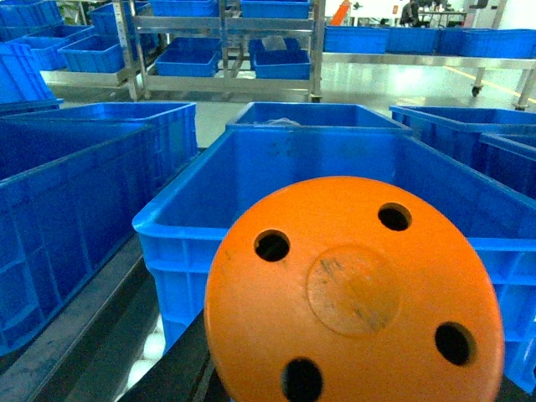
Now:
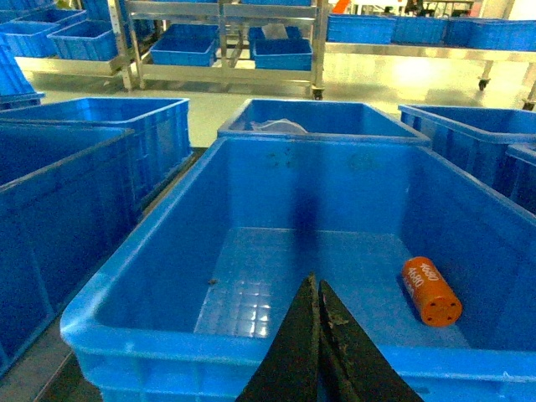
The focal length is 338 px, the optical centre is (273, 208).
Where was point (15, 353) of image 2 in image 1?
[66, 296]
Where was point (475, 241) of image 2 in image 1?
[444, 204]
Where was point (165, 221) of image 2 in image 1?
[192, 179]
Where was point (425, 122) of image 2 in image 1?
[413, 119]
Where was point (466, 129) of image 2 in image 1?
[445, 121]
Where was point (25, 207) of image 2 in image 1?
[73, 178]
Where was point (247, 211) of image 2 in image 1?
[252, 195]
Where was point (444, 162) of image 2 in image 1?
[421, 145]
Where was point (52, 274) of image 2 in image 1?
[91, 238]
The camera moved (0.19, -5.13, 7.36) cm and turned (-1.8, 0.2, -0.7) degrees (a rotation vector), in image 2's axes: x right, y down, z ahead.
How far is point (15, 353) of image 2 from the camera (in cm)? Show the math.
Match in image 1: (66, 296)
Lens distortion: small
Corrected for the turn = (66, 296) rotated by (1.8, -0.2, 0.7) degrees = (65, 282)
Parallax in y = 282 - 353 = -71 px
Pixels from centre = 282 - 208 = 74 px
Depth = (focal length * move down - pixels from centre * move ahead) / parallax = (338 * (-5.13) - 74 * 7.36) / (-71) = (-1733.94 - 544.64) / (-71) = -2278.58 / (-71) = 32.1 cm
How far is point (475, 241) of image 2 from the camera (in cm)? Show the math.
Match in image 1: (444, 204)
Lens distortion: small
Corrected for the turn = (444, 204) rotated by (1.8, -0.2, 0.7) degrees = (443, 195)
Parallax in y = 195 - 241 = -46 px
Pixels from centre = 195 - 208 = -13 px
Depth = (focal length * move down - pixels from centre * move ahead) / parallax = (338 * (-5.13) - (-13) * 7.36) / (-46) = (-1733.94 - (-95.68)) / (-46) = -1638.26 / (-46) = 35.6 cm
